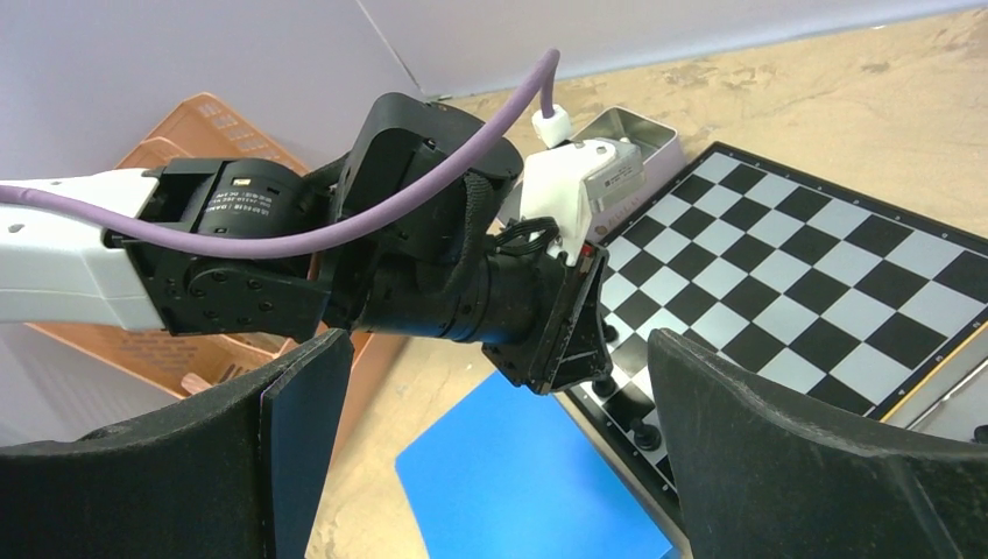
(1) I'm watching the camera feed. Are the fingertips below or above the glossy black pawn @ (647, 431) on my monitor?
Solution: The fingertips appear above the glossy black pawn @ (647, 431) in the picture.
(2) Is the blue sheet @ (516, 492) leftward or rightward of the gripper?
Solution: I'd say right.
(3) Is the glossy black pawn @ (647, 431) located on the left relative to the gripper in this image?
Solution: no
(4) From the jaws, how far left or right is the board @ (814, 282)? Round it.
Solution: 23 centimetres to the right, more or less.
